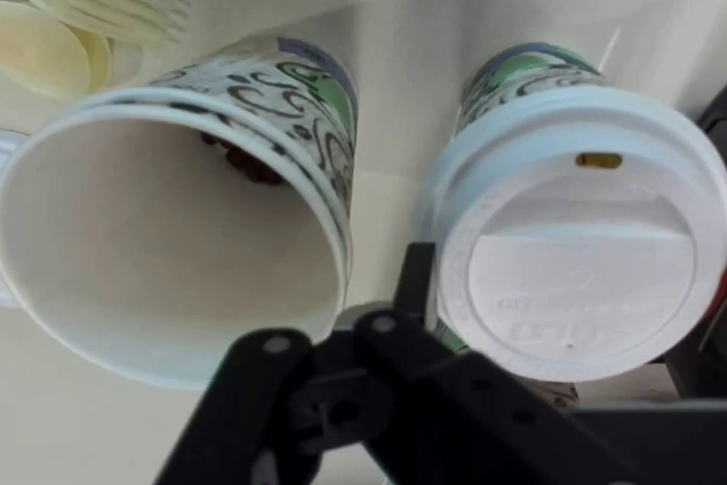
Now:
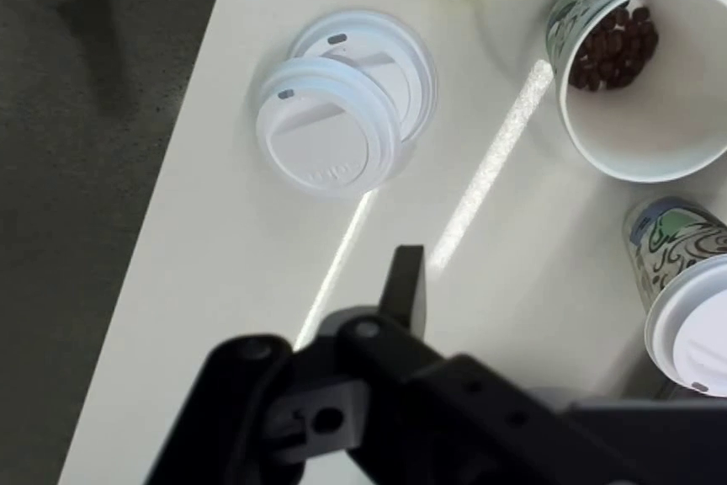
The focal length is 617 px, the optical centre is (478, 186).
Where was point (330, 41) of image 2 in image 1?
out of view
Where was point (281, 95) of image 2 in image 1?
out of view
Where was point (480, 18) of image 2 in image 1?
hidden
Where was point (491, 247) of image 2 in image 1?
hidden
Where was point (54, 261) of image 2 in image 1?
hidden
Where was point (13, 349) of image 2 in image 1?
hidden
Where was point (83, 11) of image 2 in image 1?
hidden
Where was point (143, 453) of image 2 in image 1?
out of view
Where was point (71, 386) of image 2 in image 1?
hidden
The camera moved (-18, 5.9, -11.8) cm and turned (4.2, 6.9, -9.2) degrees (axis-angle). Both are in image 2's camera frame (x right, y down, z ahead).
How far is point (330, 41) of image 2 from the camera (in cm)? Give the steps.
Same point in image 1: out of view, so can't triangulate
Depth by eye ≈ 35.1 cm
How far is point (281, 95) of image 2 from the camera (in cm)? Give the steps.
Same point in image 1: out of view, so can't triangulate
Depth by eye ≈ 34.9 cm
